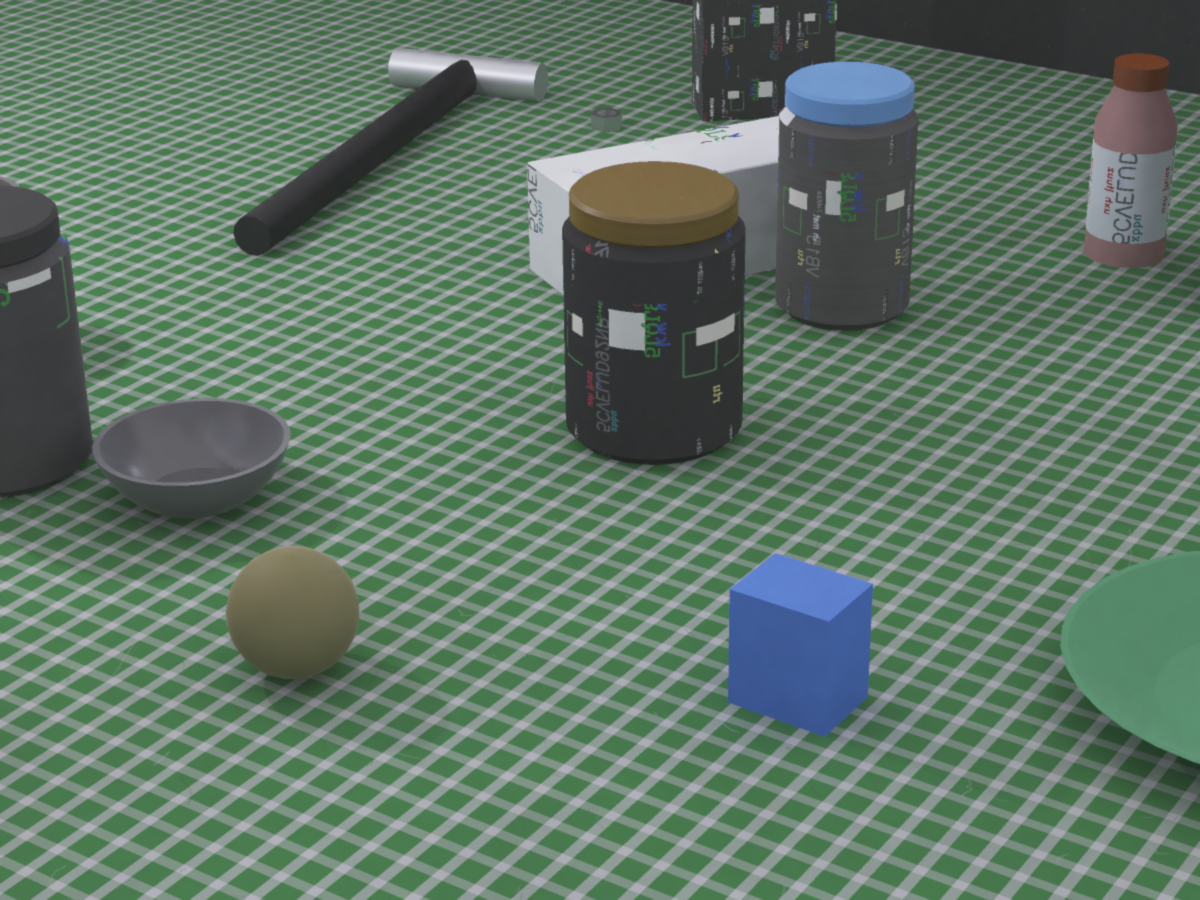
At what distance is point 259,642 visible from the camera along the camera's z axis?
3.223 feet

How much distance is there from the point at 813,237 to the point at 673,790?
447mm

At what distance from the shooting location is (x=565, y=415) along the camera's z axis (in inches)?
48.54

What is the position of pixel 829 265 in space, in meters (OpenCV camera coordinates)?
(0.124, -0.099, 1.302)

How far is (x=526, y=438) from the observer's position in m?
1.210

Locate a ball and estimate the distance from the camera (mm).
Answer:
(292, 612), 978 mm

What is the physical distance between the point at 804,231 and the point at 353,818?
1.647 ft

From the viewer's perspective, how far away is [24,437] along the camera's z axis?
114.3 cm

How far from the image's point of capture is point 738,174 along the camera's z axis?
136.3 centimetres

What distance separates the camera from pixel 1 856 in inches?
35.52

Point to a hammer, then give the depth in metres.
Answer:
[388, 134], 1.559 metres

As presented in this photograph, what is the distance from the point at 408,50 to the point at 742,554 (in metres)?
0.711

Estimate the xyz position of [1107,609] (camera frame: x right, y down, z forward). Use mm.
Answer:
(213, 67, 1016)

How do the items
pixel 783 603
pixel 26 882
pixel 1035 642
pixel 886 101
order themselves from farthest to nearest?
pixel 886 101 → pixel 1035 642 → pixel 783 603 → pixel 26 882

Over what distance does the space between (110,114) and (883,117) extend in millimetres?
629

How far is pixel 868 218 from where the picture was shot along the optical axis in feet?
4.228

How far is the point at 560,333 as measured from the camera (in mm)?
1325

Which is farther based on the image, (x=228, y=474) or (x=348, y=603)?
(x=228, y=474)

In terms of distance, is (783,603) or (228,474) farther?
(228,474)
